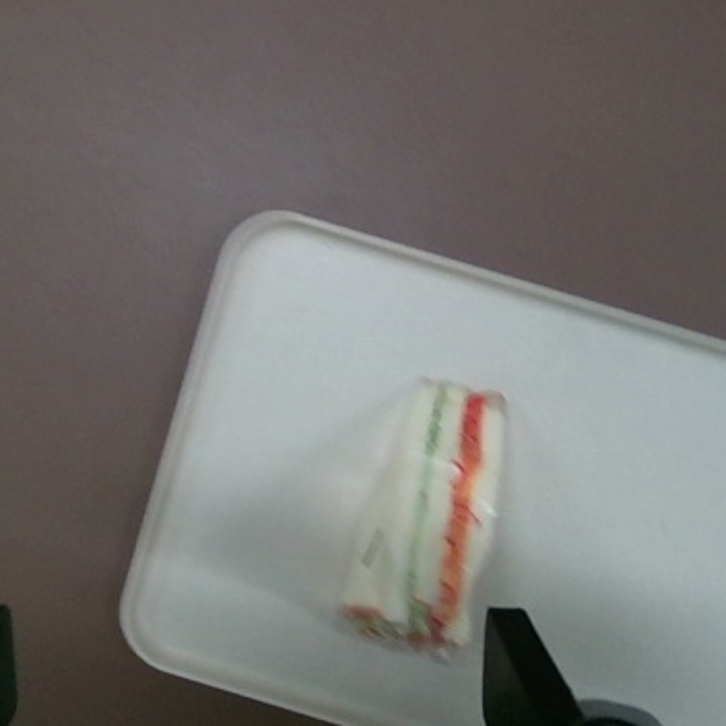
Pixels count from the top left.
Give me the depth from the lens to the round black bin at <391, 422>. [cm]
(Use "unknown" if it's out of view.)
unknown
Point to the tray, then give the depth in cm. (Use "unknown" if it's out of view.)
<681, 452>, 44.1 centimetres
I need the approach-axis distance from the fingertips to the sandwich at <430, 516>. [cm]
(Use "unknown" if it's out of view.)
21.1
